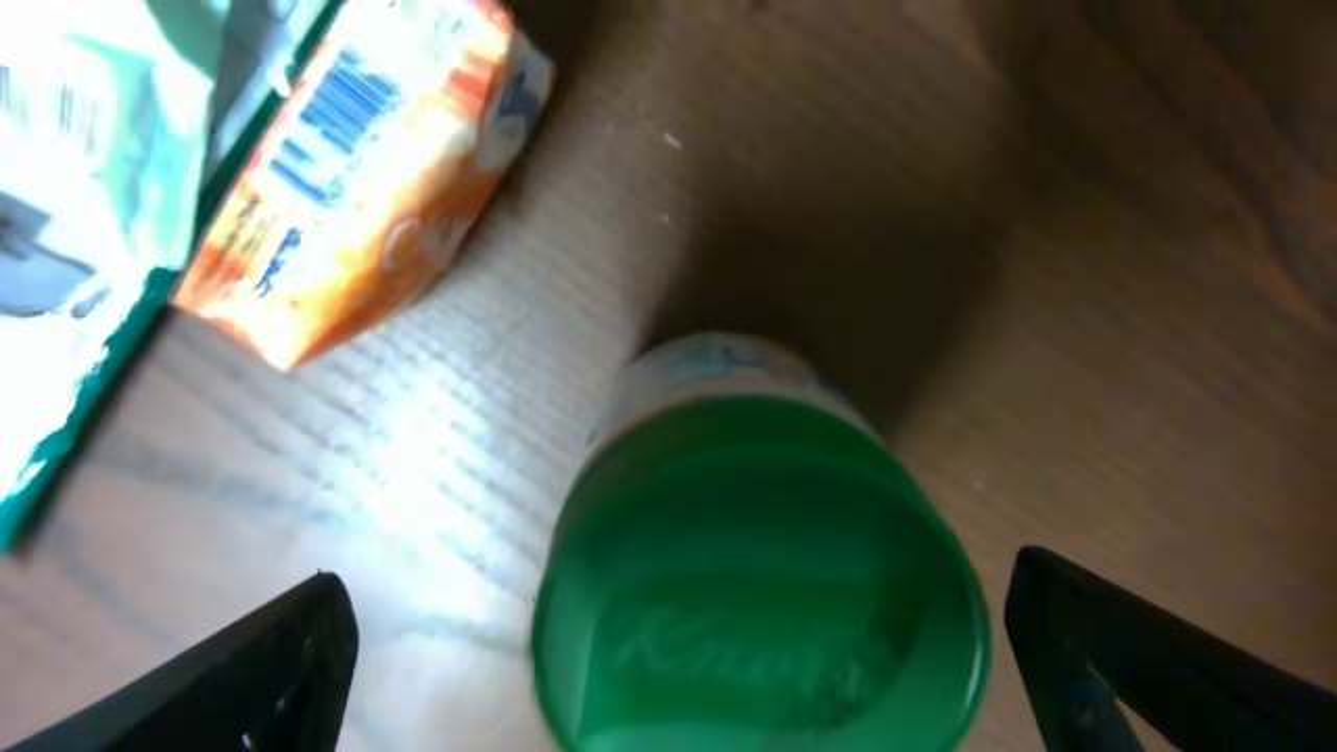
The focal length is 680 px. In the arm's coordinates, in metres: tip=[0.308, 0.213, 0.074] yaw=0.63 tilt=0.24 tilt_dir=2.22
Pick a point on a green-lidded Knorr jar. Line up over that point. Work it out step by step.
Green-lidded Knorr jar: pixel (763, 596)
Going straight down, the gripper lands at: (661, 621)
Gap right in the image ≈ 0.014 m
Gap up in the image ≈ 0.006 m
Image right, in the arm's axes = (cos(yaw), sin(yaw)) = (cos(0.63), sin(0.63)) = (0.808, 0.589)
Image up, in the arm's axes = (-sin(yaw), cos(yaw)) = (-0.589, 0.808)
Move = gap right × image right + gap up × image up = 0.014 × (0.808, 0.589) + 0.006 × (-0.589, 0.808) = (0.008, 0.013) m
New position = tip + move = (0.308, 0.213) + (0.008, 0.013) = (0.316, 0.226) m
Length of the move = √(0.008² + 0.013²) = 0.015 m
Already lined up (within 0.02 m)? 0.015 < 0.02, so yes
